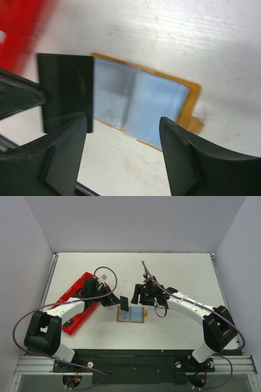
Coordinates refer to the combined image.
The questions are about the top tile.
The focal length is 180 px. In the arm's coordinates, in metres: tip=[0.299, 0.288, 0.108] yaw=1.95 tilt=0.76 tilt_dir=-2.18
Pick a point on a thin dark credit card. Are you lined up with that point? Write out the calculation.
Thin dark credit card: pixel (66, 92)
Going straight down, the gripper lands at: (155, 96)
Offset right in the image ≈ -0.062 m
Offset up in the image ≈ 0.016 m
Image right, in the arm's axes = (cos(yaw), sin(yaw)) = (cos(1.95), sin(1.95)) = (-0.370, 0.929)
Image up, in the arm's axes = (-sin(yaw), cos(yaw)) = (-0.929, -0.370)
Move = offset right × image right + offset up × image up = -0.062 × (-0.370, 0.929) + 0.016 × (-0.929, -0.370) = (0.008, -0.064) m
Goal = tip + move = (0.299, 0.288) + (0.008, -0.064) = (0.307, 0.224) m
Distance to move = √(0.008² + (-0.064)²) = 0.064 m
Lined up (within 0.02 m)? 0.064 ≥ 0.02, so no
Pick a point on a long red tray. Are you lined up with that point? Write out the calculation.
Long red tray: pixel (7, 28)
Going straight down, the gripper lands at: (155, 96)
Offset right in the image ≈ -0.223 m
Offset up in the image ≈ 0.089 m
Image right, in the arm's axes = (cos(yaw), sin(yaw)) = (cos(1.95), sin(1.95)) = (-0.370, 0.929)
Image up, in the arm's axes = (-sin(yaw), cos(yaw)) = (-0.929, -0.370)
Move = offset right × image right + offset up × image up = -0.223 × (-0.370, 0.929) + 0.089 × (-0.929, -0.370) = (0.000, -0.240) m
Goal = tip + move = (0.299, 0.288) + (0.000, -0.240) = (0.299, 0.048) m
Distance to move = √(0.000² + (-0.240)²) = 0.240 m
Lined up (within 0.02 m)? 0.240 ≥ 0.02, so no
